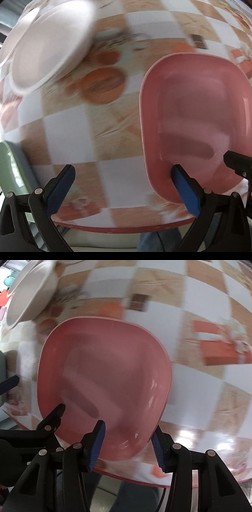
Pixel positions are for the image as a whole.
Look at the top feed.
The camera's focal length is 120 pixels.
From the lens, the checkered orange-and-white tablecloth at (x=90, y=135) is about 9.9 cm away.
The segment joining the point at (x=88, y=88) and the checkered orange-and-white tablecloth at (x=90, y=135) has a length of 4.1 cm.
The camera is separated from the point at (x=113, y=105) by 9.5 cm.
The distance from the camera to the point at (x=57, y=43) is 9.2 cm.
From the lens, the point at (x=88, y=88) is about 9.6 cm away.
Measured in 3D, the distance from the point at (x=122, y=89) to the point at (x=95, y=86) is 2.4 cm.
